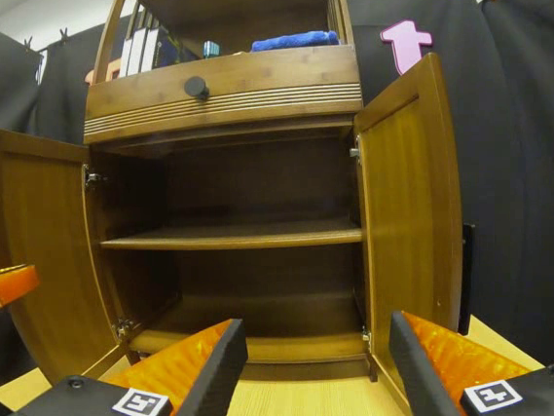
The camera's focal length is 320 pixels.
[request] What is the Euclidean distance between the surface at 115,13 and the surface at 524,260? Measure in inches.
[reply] 57.7
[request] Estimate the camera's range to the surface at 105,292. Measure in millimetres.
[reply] 528
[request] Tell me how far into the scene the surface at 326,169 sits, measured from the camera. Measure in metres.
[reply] 0.797
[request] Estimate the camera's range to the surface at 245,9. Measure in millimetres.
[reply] 750
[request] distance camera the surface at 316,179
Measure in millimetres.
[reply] 804
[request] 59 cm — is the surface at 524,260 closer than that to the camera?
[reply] no
